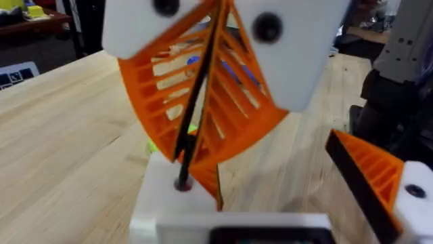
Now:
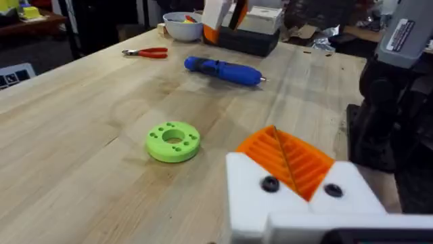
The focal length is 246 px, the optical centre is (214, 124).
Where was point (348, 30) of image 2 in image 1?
[352, 31]
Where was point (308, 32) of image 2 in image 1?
hidden
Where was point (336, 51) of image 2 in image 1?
[339, 51]
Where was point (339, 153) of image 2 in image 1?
hidden
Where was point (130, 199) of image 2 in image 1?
[133, 198]
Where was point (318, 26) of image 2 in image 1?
hidden
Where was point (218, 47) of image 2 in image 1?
hidden
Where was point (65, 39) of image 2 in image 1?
[69, 38]
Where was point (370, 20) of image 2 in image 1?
[374, 21]
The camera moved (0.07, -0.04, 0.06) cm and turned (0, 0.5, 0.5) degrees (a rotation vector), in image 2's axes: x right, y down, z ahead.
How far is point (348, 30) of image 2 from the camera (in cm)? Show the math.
In image 1: (352, 31)
Lens distortion: small
With the camera's turn undone = (352, 31) rotated by (0, -0.5, -0.5) degrees = (348, 30)
Parallax in x = 348 − 348 = 0 px, too small to triangulate
Depth by eye ≈ 152.6 cm
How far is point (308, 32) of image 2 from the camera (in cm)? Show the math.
In image 1: hidden, so can't triangulate
Depth by eye ≈ 145.8 cm
